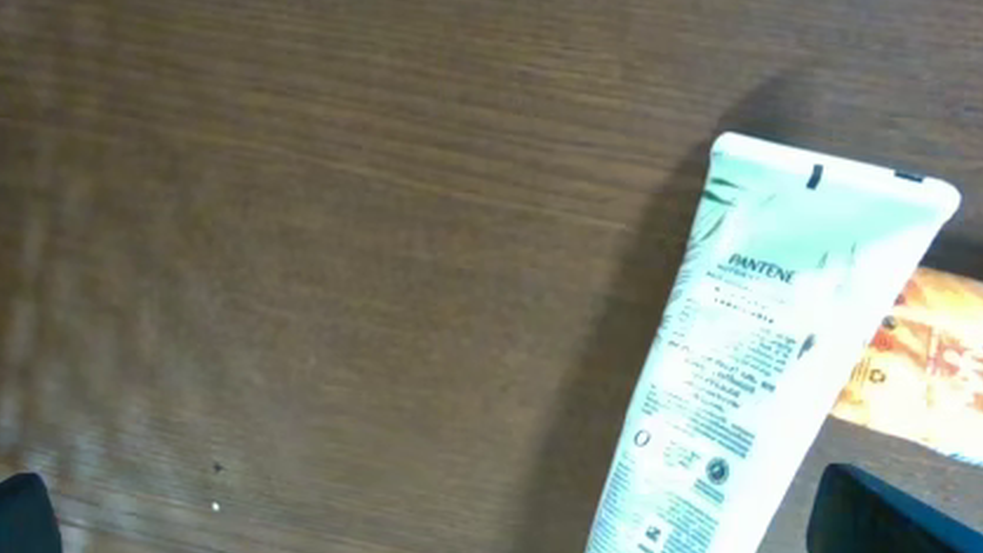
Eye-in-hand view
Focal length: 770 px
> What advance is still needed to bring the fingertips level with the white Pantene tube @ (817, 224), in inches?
5.5 inches
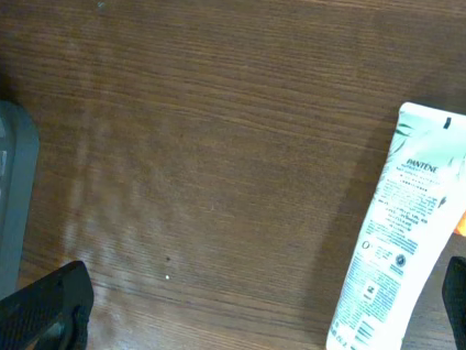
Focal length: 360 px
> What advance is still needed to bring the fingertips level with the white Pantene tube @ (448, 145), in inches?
5.4 inches
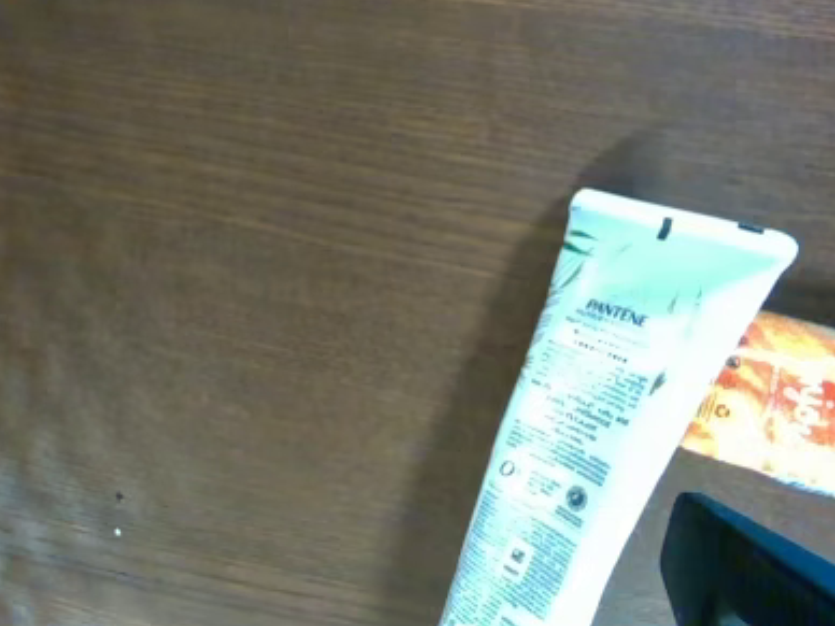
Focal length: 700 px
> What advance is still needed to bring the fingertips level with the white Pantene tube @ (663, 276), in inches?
5.5 inches
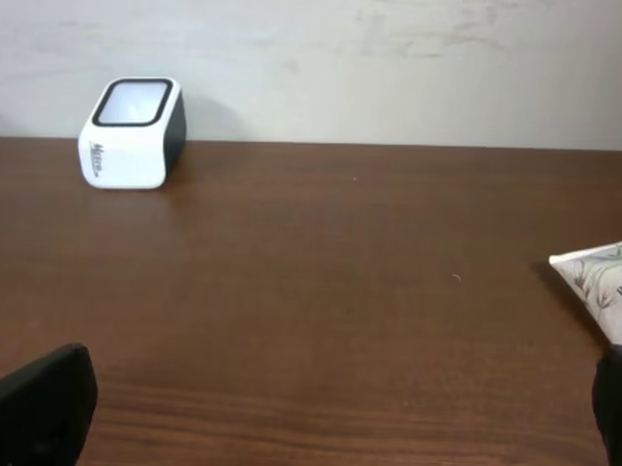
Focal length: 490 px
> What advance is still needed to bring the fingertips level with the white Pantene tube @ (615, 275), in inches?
8.3 inches
